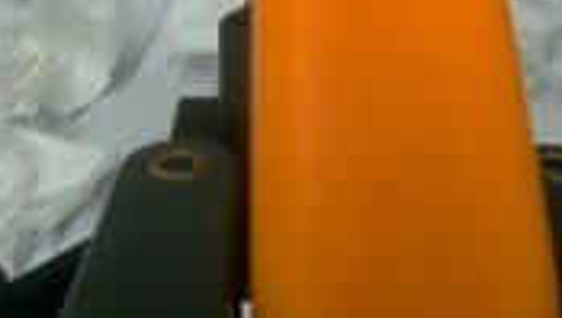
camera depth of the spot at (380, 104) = 7 centimetres.
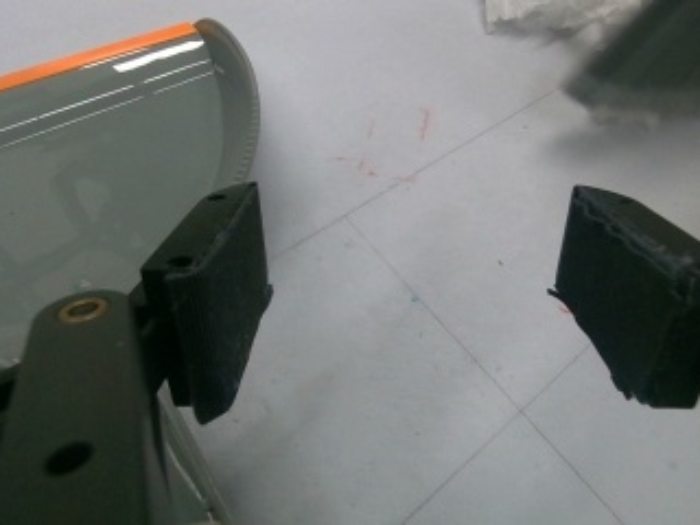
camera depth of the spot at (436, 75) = 22 centimetres.
